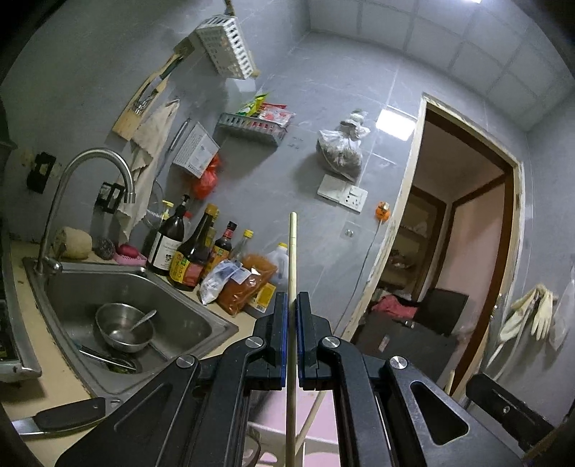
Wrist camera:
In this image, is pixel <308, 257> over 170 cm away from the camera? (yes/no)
no

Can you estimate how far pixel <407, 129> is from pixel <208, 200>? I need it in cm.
90.6 cm

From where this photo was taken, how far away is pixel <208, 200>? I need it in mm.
830 mm

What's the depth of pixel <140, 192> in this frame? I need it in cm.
49.0 cm

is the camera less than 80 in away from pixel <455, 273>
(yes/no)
yes

